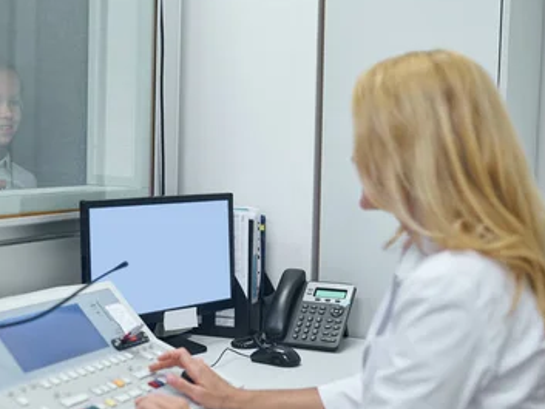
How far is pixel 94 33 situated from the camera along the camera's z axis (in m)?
2.12

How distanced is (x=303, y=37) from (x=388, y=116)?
1052mm

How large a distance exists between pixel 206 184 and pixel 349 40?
558 mm

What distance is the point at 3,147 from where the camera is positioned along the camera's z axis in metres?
1.87

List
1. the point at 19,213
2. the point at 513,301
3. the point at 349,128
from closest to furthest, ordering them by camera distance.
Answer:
the point at 513,301 < the point at 19,213 < the point at 349,128

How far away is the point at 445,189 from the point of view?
3.82 feet

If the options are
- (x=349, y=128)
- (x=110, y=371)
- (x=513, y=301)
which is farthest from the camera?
(x=349, y=128)

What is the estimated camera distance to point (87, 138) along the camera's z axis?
6.92ft

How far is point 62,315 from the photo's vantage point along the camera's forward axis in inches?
60.4

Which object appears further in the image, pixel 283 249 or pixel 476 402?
pixel 283 249

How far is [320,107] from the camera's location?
219 cm

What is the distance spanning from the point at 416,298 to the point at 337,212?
1039 millimetres

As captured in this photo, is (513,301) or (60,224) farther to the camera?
(60,224)

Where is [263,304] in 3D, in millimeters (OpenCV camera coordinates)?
(-24, 262, 2162)

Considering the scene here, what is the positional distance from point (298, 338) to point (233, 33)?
0.84m

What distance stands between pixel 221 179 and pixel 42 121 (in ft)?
1.77

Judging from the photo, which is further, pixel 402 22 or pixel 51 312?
pixel 402 22

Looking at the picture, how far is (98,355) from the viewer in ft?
4.97

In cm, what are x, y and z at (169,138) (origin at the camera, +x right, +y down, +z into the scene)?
(-29, -19, 232)

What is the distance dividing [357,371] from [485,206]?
2.66 feet

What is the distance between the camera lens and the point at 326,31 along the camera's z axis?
85.1 inches

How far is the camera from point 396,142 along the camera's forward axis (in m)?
1.18

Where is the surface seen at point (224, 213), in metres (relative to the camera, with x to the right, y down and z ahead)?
(-0.12, 0.02, 2.08)
